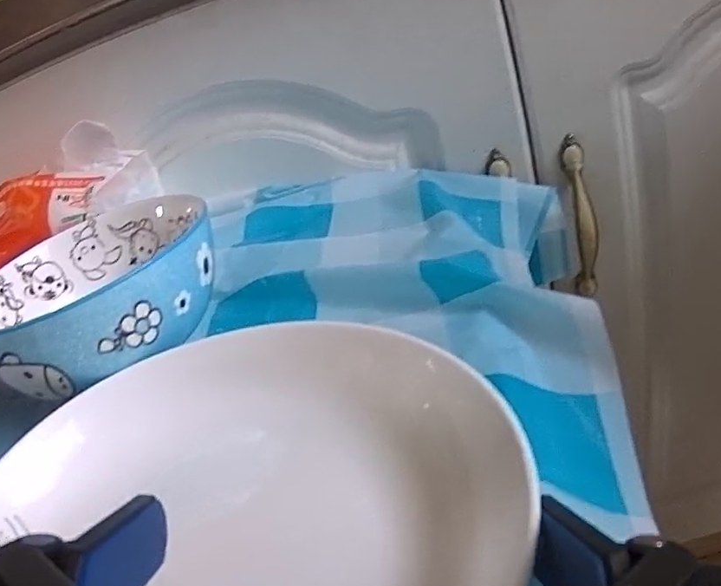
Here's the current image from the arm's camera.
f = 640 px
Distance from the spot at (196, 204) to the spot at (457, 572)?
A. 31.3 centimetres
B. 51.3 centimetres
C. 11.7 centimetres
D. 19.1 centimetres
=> D
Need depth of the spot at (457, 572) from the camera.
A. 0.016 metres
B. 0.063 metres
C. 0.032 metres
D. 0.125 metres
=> D
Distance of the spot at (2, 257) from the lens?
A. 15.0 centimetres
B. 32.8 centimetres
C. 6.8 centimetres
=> B
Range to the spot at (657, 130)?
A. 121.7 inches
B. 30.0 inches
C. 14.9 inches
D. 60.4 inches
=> C
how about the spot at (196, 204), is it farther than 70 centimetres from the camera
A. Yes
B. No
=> B
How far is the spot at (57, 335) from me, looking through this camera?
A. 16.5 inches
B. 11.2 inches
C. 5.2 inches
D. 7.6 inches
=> D
